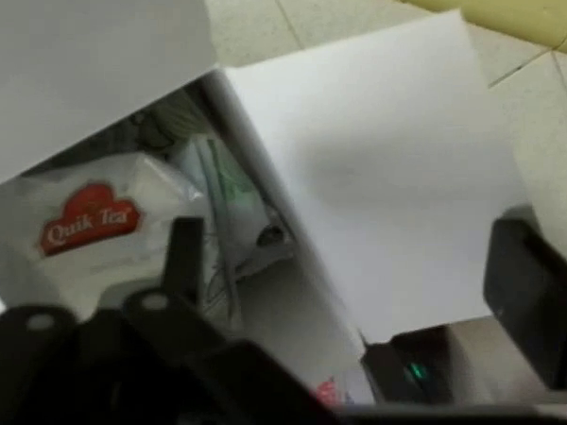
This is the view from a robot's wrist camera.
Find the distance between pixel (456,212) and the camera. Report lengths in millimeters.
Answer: The depth is 181 mm.
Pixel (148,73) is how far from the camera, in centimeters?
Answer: The camera is 15.3 cm from pixel (148,73).
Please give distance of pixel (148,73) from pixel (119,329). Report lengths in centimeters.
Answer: About 6.2 cm apart.
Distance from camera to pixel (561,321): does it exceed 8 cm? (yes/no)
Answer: yes
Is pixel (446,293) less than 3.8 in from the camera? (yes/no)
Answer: no
